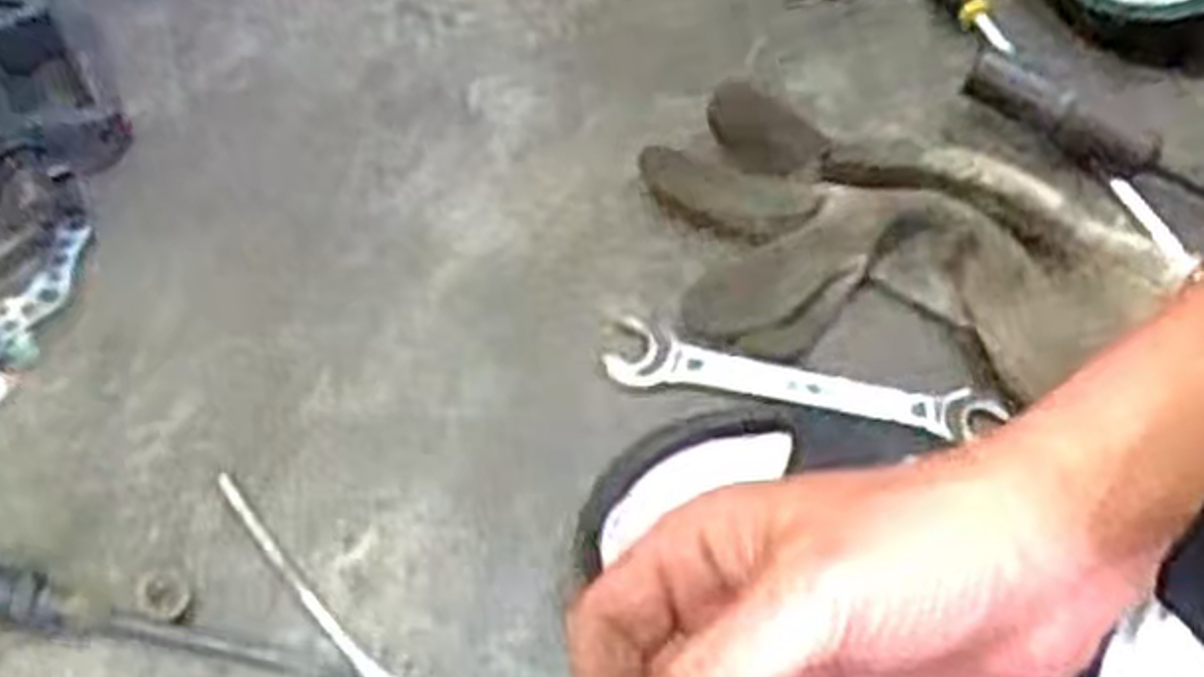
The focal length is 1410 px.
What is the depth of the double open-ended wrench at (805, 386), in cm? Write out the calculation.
Opposite edges: (611, 326), (1010, 416)
Physical span parallel to the image plane ≈ 15.4 cm
Apparent span = sqrt((1010 - 611)^2 + (416 - 326)^2) = 409 px
Depth = focal length * physical span / apparent span = 1410 * 15.4 / 409 = 53.1 cm
